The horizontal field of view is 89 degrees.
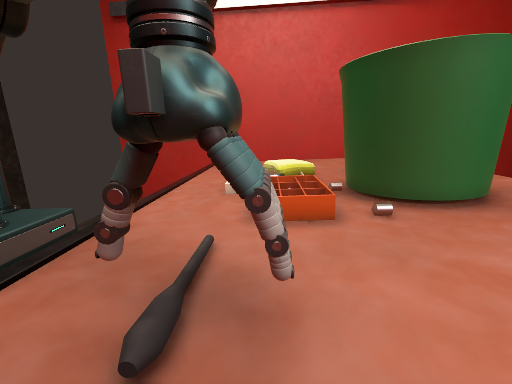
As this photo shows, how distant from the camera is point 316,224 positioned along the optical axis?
433 mm

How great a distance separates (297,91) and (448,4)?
4.126ft

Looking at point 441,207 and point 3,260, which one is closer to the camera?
point 441,207

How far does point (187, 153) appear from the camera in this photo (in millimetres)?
2290

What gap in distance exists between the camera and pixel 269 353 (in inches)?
7.20

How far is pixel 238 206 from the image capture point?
56.4 centimetres

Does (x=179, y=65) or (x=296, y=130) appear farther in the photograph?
(x=296, y=130)

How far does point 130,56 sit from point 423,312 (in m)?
0.28

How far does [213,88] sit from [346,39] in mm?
2293

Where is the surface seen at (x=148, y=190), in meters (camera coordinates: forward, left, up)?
(2.382, 0.983, 0.014)

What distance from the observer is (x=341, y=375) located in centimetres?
16.4

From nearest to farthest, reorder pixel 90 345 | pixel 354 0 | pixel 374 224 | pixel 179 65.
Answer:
pixel 179 65 < pixel 90 345 < pixel 374 224 < pixel 354 0

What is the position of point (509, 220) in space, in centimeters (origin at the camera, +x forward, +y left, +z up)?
(41.3, -40.2, -4.5)

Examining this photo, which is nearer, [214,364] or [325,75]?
[214,364]

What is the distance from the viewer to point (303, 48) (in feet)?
6.77

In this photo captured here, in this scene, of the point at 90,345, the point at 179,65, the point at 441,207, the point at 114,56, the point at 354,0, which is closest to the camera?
the point at 179,65

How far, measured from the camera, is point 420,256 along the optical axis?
311mm

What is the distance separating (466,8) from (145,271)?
2.79 meters

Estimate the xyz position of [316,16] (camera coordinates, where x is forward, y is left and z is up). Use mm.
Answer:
(2009, -467, 1354)

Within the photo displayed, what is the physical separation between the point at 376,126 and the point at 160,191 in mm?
558

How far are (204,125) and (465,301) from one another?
0.26 meters

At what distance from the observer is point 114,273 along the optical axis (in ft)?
0.99

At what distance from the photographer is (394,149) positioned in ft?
1.67
